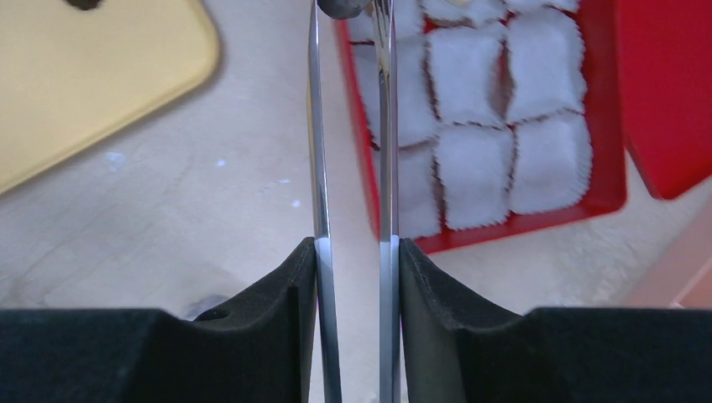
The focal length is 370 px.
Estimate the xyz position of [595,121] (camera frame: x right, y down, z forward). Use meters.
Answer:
(0.193, -0.071, 0.299)

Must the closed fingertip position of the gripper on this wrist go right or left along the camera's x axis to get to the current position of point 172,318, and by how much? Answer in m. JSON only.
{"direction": "left", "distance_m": 0.020}

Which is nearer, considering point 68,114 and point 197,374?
point 197,374

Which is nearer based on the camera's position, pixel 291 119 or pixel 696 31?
pixel 291 119

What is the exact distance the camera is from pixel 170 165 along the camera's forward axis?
0.984 feet

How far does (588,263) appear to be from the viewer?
1.184ft

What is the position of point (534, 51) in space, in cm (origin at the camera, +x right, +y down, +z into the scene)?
(14.1, -12.8, 29.7)

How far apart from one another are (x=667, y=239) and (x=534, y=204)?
0.165 m

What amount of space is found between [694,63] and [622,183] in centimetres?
15.9

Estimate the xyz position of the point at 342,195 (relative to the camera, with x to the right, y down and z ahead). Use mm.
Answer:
(-17, -11, 321)

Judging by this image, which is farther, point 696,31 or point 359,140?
point 696,31

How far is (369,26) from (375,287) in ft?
0.732

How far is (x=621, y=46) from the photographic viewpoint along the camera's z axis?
321 mm

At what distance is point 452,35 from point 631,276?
0.991ft

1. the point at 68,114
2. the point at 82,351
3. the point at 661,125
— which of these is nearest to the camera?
the point at 82,351

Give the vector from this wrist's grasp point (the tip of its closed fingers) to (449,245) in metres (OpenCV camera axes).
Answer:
(0.074, 0.017, 0.155)

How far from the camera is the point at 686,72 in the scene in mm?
332

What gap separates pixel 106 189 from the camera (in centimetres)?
29.8

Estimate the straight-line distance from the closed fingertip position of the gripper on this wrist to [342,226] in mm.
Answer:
177

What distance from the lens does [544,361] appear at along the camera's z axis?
0.036 m

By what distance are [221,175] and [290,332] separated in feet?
0.821

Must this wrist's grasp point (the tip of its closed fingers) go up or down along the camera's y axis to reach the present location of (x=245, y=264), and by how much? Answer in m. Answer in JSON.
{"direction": "down", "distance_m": 0.036}

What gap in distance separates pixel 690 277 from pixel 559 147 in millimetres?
174

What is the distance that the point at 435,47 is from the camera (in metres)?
0.291

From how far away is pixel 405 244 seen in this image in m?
0.133

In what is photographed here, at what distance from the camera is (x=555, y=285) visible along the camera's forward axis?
361 millimetres

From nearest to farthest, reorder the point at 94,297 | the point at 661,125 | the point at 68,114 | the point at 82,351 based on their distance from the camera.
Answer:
the point at 82,351, the point at 68,114, the point at 94,297, the point at 661,125
